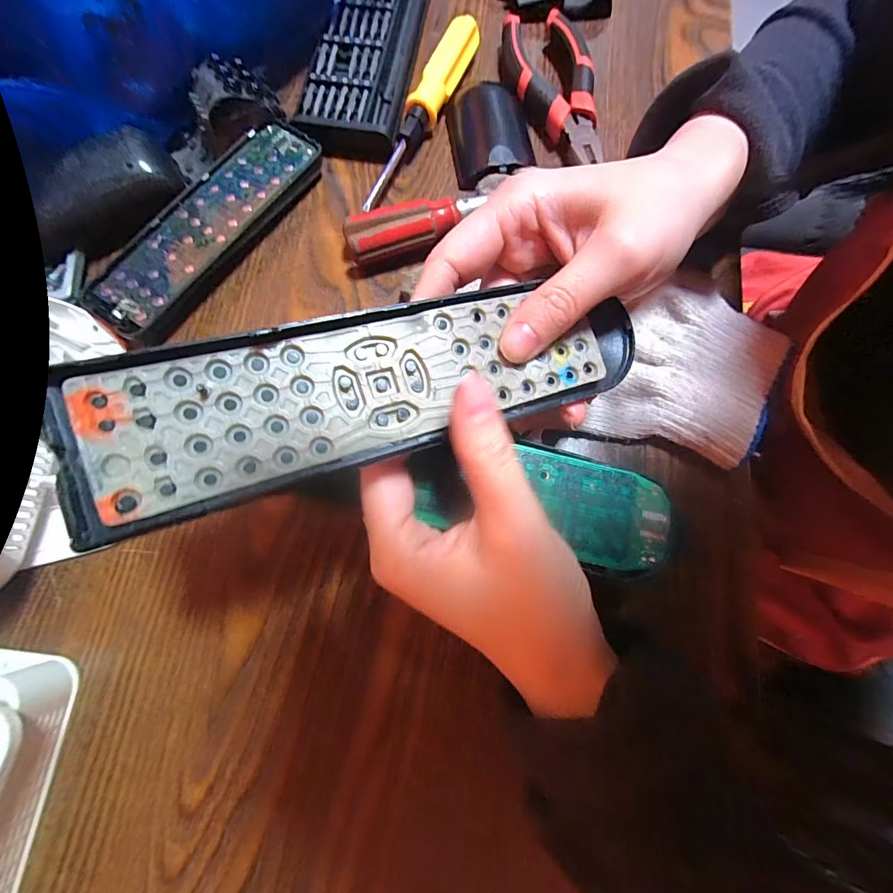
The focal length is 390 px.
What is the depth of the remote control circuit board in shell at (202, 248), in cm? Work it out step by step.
Edges: (112, 327), (304, 136)
Physical size parallel to the image plane ≈ 15.6 cm
Size in the image = √((304 − 112)² + (327 − 136)²) = 271 px
Depth = focal length × physical size / size in the image = 390 × 15.6 / 271 = 22.5 cm
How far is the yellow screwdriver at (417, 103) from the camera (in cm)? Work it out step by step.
Edges: (474, 18), (363, 212)
Physical size parallel to the image plane ≈ 13.8 cm
Size in the image = √((474 − 363)² + (212 − 18)²) = 224 px
Depth = focal length × physical size / size in the image = 390 × 13.8 / 224 = 24.0 cm
